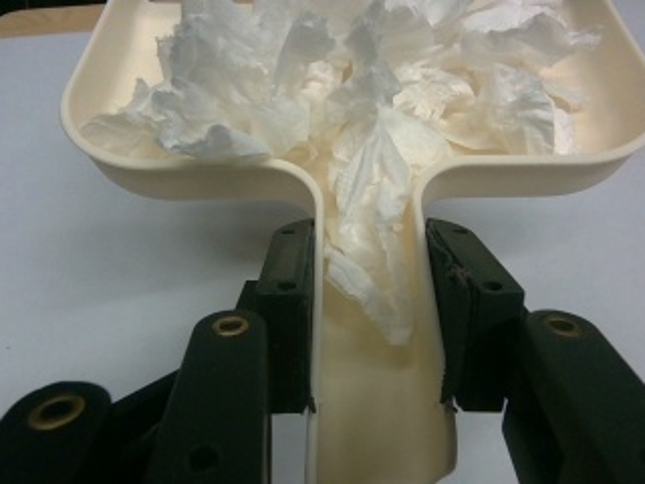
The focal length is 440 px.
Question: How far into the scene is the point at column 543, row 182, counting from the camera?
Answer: 10.7 cm

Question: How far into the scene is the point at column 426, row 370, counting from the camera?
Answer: 8.5 cm

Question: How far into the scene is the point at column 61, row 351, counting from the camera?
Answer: 17.7 cm

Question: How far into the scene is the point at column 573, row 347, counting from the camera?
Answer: 6.3 cm

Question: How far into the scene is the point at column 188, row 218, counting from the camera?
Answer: 22.2 cm

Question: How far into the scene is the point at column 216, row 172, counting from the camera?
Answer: 10.0 cm

